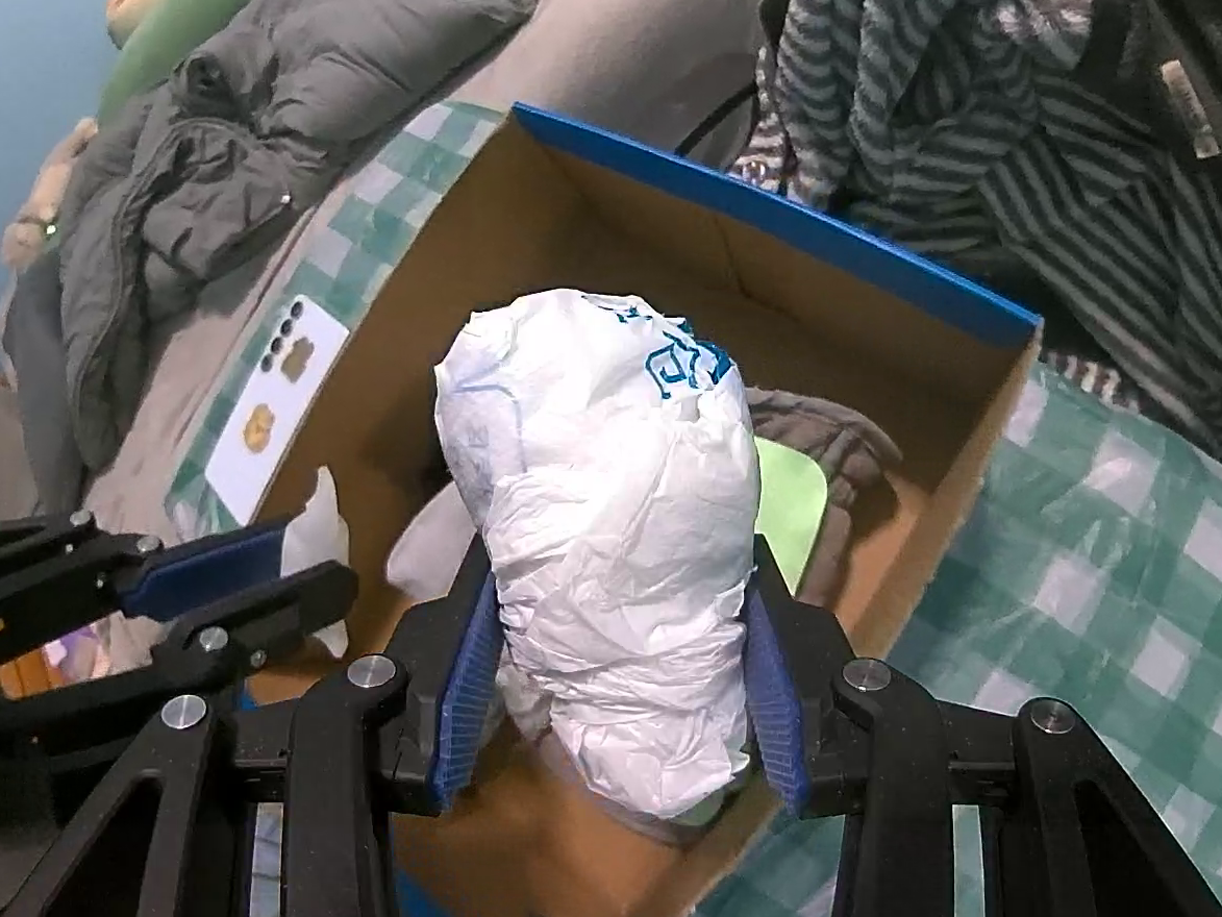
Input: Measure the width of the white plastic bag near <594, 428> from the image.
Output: Around 46 mm across.
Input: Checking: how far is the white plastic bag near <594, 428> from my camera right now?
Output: Roughly 108 mm.
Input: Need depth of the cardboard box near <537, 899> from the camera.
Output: Somewhere near 226 mm.
